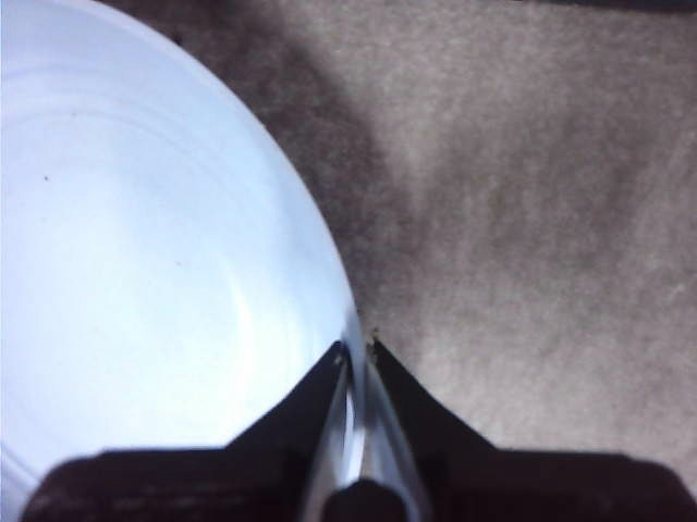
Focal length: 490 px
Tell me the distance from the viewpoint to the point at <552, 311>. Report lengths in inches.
Approx. 5.1 inches
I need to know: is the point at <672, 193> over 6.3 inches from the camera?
No
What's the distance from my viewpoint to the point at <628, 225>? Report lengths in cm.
Approx. 12.0 centimetres
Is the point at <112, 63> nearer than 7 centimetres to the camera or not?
No
